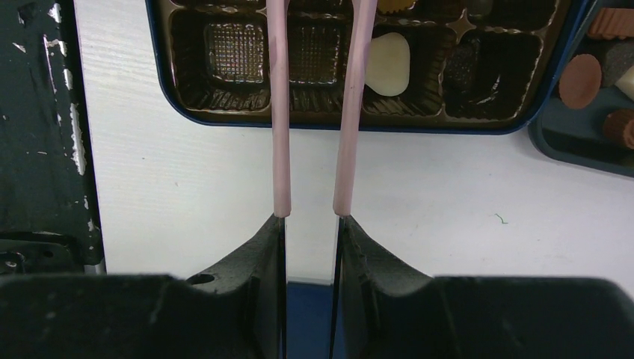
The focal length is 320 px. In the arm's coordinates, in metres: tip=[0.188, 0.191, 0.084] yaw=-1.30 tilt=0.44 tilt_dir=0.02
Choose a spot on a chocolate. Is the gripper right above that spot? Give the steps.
Chocolate: at (619, 121)
Going straight down, the gripper lands at: (299, 153)
Offset right in the picture ~ 0.223 m
Offset up in the picture ~ 0.020 m
Picture right, in the arm's axes = (cos(yaw), sin(yaw)) = (cos(-1.30), sin(-1.30)) = (0.267, -0.964)
Picture up, in the arm's axes = (-sin(yaw), cos(yaw)) = (0.964, 0.267)
Move = offset right * picture right + offset up * picture up = 0.223 * (0.267, -0.964) + 0.020 * (0.964, 0.267) = (0.079, -0.210) m
New position = tip + move = (0.188, 0.191) + (0.079, -0.210) = (0.267, -0.019) m
Distance to move = sqrt(0.079**2 + (-0.210)**2) = 0.224 m
Lined up (within 0.02 m)? 0.224 >= 0.02, so no
